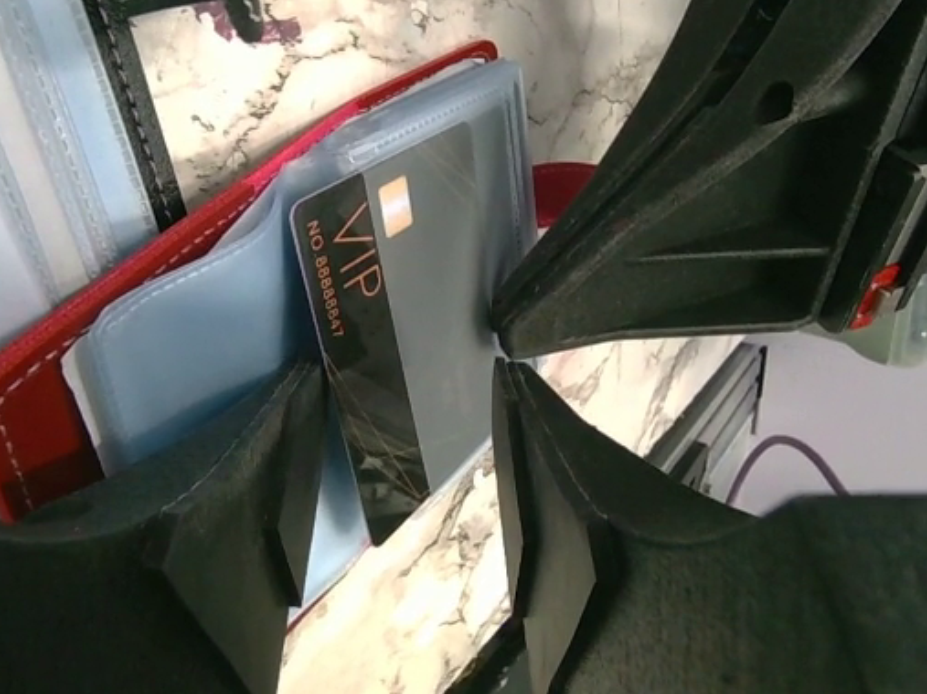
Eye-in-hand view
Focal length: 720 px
Right now, the red card holder seen at (24, 431) is 0.076 metres from the gripper tips.
I need to move sideways to line up with the dark grey credit card seen at (390, 241), and the move is 0.003 metres to the left.
Along the gripper's pointing direction, the dark grey credit card seen at (390, 241) lies ahead of the fingertips by 0.020 metres.
